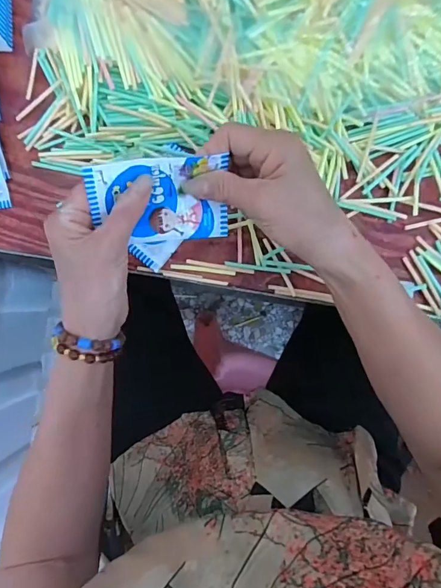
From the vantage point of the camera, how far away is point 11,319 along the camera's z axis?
468mm

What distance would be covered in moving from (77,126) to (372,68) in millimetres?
268

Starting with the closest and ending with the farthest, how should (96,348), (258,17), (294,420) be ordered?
(96,348), (258,17), (294,420)

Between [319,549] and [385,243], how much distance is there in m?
0.272

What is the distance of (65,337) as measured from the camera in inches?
11.17

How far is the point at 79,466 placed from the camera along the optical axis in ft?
1.002

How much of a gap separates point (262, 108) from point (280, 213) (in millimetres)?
143

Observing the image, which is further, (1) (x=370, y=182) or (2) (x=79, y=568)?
(1) (x=370, y=182)

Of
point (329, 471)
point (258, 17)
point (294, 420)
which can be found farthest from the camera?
point (294, 420)

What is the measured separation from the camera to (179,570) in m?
0.241

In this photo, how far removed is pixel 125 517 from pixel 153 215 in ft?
1.018

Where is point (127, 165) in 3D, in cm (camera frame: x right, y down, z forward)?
(-6.7, -9.0, 28.6)

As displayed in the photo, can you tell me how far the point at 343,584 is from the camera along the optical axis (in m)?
0.216

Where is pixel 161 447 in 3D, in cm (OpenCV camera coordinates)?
(-6.9, 17.8, 44.5)

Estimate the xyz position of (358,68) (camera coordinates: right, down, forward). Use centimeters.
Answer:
(11.3, -18.6, 35.6)

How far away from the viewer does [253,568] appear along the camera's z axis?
0.242m

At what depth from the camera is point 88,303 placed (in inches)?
11.07

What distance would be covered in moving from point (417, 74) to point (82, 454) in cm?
42.5

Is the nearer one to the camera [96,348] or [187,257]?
[96,348]

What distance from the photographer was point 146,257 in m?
0.383

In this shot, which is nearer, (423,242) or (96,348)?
(96,348)

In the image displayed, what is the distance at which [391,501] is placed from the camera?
0.407m

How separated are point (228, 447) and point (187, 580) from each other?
0.529 feet
